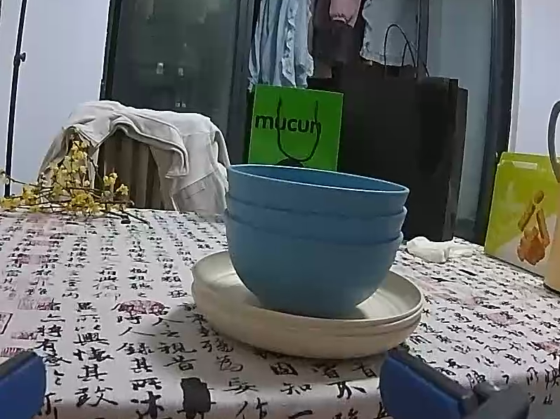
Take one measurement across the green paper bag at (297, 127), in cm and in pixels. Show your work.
True size ~ 17.7 cm
Opposite edges: (250, 123), (339, 131)
Size in the image = sqrt((339 - 250)**2 + (131 - 123)**2) = 89 px
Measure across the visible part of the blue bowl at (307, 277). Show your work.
True size ~ 12.2 cm
Opposite edges: (231, 260), (383, 280)
Size in the image = sqrt((383 - 231)**2 + (280 - 260)**2) = 153 px
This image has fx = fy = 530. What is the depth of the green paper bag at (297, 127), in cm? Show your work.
Depth = focal length * true size / size in the image = 530 * 17.7 / 89 = 105.4 cm
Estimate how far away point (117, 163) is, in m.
1.701
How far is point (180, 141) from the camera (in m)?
1.673
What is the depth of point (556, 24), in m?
2.775
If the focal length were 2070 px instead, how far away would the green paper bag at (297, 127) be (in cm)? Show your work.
Depth = focal length * true size / size in the image = 2070 * 17.7 / 89 = 411.7 cm
